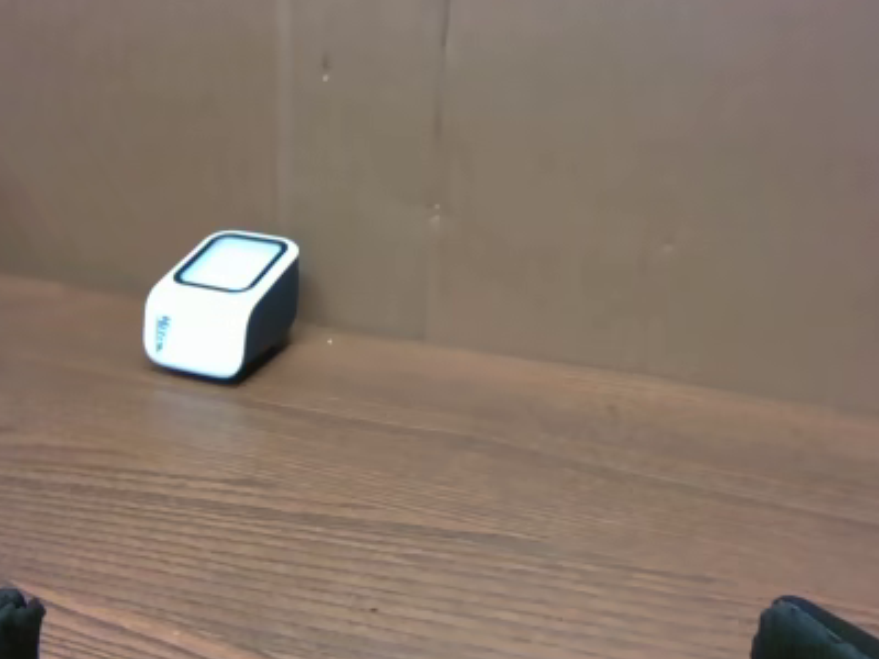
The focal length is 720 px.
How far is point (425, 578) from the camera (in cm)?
37.3
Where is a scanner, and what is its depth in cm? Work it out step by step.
Location: (223, 306)
Opposite edges: (152, 290), (294, 318)
Size in pixels = √((294 - 152)² + (318 - 290)²) = 145 px
Actual size ≈ 11.6 cm
Depth = focal length · actual size / size in pixels = 720 · 11.6 / 145 = 57.6 cm
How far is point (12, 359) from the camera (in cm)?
57.7
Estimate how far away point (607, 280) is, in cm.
59.5
